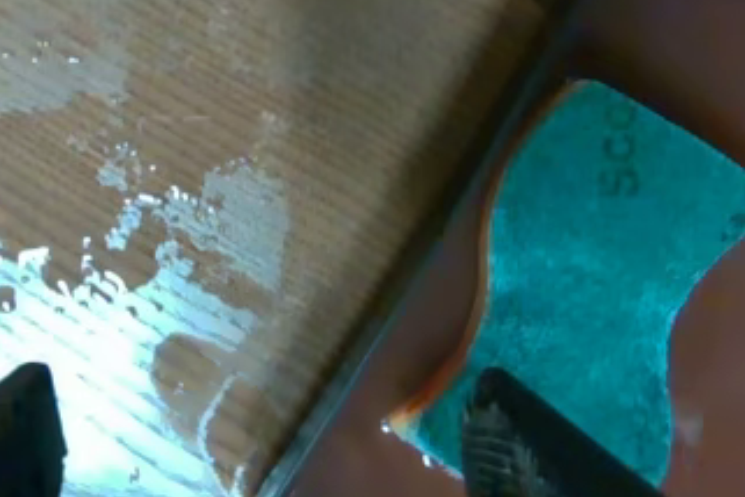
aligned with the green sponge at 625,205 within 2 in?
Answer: No
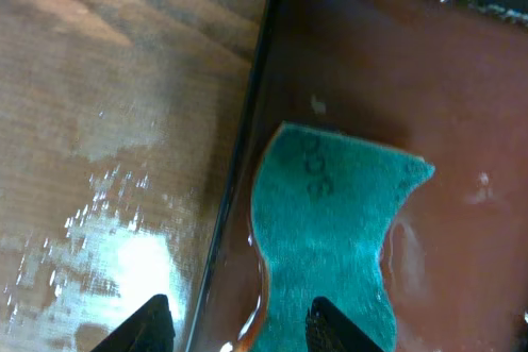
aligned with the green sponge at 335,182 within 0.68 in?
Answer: No
